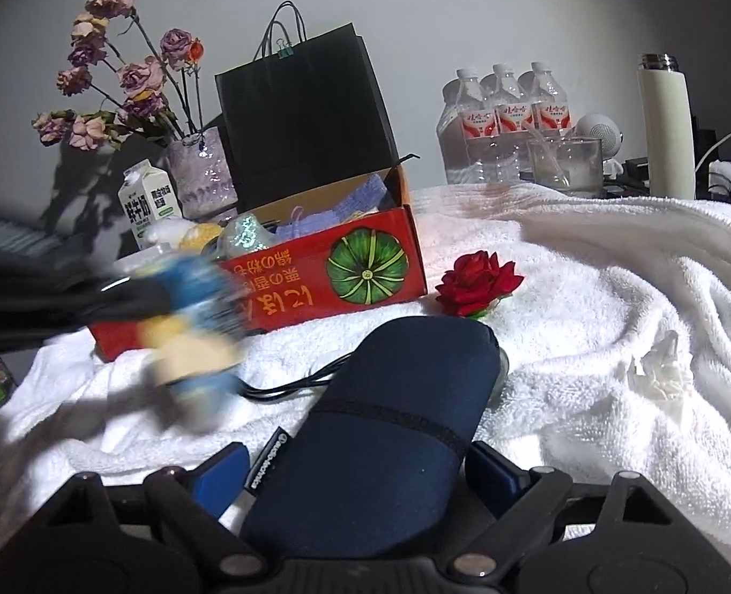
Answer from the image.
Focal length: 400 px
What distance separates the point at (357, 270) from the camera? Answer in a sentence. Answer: The camera sees the point at (357, 270) at a depth of 28 cm.
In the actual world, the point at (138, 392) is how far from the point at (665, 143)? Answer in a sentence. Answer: The actual distance between the point at (138, 392) and the point at (665, 143) is close to 57 cm.
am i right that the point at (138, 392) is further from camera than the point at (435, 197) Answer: No
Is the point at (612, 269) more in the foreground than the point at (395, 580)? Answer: No
